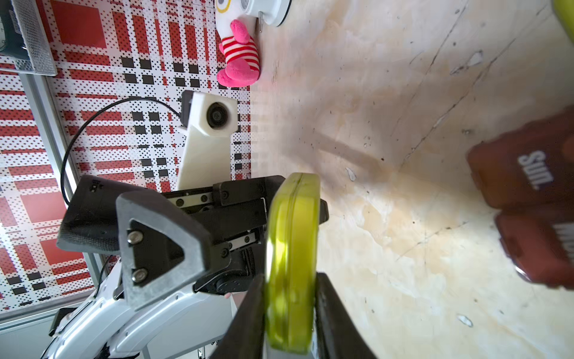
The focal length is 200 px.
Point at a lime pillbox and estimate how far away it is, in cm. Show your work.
Location: (293, 248)
Edge pixels: (265, 260), (316, 264)
Size in pixels = sqrt((316 - 265)^2 + (264 - 260)^2) = 51 px
Real size ≈ 2.1 cm
Depth = focal length * real size / size in pixels = 200 * 2.1 / 51 = 8.2 cm
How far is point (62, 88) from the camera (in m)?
0.416
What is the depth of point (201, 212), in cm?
17.1
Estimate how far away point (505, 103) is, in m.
0.099
